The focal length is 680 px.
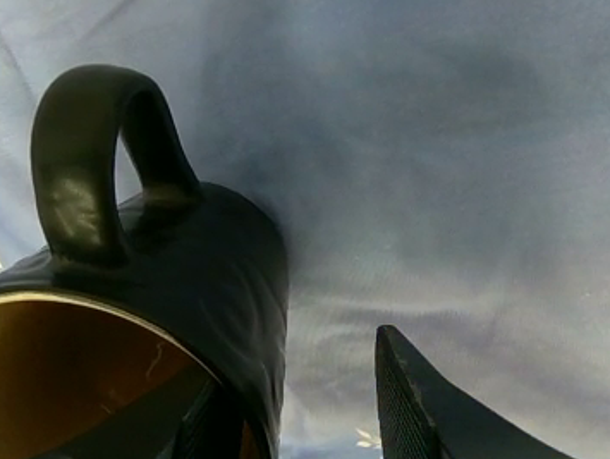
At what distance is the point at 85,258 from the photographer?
10.5 cm

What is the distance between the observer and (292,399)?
19.9 cm

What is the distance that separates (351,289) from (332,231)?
0.017 m

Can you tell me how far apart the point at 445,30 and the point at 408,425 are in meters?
0.075

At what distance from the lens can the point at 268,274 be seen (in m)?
0.149

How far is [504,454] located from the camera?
0.075 meters

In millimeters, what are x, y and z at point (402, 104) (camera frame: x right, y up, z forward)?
(20, 26, 139)

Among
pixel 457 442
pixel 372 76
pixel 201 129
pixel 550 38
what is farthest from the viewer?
pixel 201 129

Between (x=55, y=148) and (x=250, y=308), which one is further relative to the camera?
(x=250, y=308)

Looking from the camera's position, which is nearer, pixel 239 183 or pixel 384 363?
pixel 384 363

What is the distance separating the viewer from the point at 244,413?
0.105 meters

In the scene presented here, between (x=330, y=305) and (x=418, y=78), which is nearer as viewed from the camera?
(x=418, y=78)

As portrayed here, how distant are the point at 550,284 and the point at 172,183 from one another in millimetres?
84

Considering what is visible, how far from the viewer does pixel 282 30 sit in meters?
0.143

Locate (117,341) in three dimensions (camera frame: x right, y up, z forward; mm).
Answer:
(-41, -25, 148)

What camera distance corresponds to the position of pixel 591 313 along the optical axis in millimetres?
142

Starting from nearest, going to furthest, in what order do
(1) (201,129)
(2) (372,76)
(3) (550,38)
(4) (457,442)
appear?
(4) (457,442) < (3) (550,38) < (2) (372,76) < (1) (201,129)

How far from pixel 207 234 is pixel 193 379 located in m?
0.038

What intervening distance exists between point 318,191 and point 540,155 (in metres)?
0.052

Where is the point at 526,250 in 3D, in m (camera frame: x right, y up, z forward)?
(0.047, -0.004, 0.142)

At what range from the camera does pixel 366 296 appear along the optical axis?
0.558 feet

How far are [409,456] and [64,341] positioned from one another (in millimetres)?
84

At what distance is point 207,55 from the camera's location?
155 millimetres
